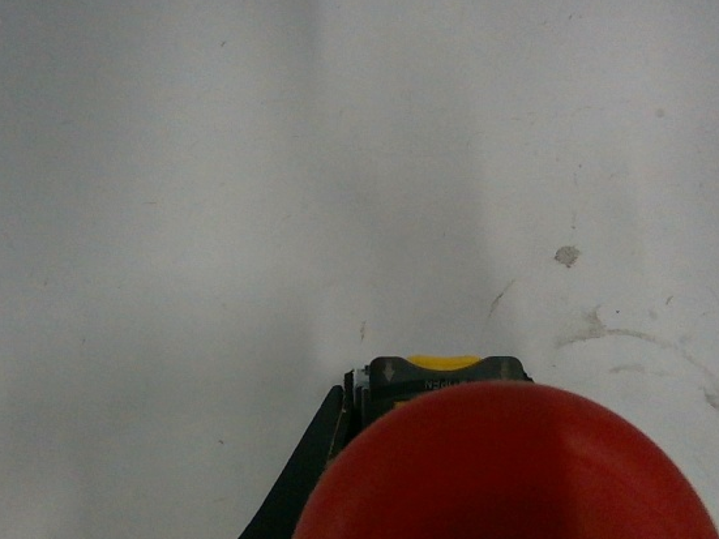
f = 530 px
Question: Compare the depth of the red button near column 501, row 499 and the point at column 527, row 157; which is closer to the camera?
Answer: red button near column 501, row 499

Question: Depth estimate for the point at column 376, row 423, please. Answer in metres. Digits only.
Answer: 0.062

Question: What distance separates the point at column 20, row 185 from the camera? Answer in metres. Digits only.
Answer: 0.125

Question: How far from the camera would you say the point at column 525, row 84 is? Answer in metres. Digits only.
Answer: 0.128

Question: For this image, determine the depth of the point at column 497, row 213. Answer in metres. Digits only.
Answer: 0.121

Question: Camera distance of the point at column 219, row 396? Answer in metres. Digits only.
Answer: 0.113

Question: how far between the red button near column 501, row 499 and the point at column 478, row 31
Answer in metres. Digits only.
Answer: 0.114

